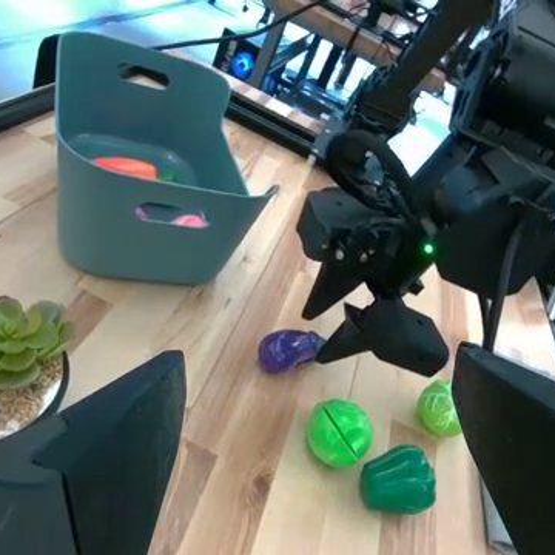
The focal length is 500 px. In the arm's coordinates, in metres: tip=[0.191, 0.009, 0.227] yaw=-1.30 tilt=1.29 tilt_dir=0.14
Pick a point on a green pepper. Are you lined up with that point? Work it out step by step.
Green pepper: pixel (396, 478)
Where the gripper would land, going straight down: below the image
Gap right in the image ≈ 0.178 m
Gap up in the image ≈ 0.127 m
Image right, in the arm's axes = (cos(yaw), sin(yaw)) = (cos(-1.30), sin(-1.30)) = (0.267, -0.964)
Image up, in the arm's axes = (-sin(yaw), cos(yaw)) = (0.964, 0.267)
Move = gap right · image right + gap up · image up = 0.178 · (0.267, -0.964) + 0.127 · (0.964, 0.267) = (0.170, -0.138) m
New position = tip + move = (0.191, 0.009) + (0.170, -0.138) = (0.361, -0.129) m
Length of the move = √(0.170² + (-0.138)²) = 0.219 m
Lined up (within 0.02 m)? 0.219 ≥ 0.02, so no
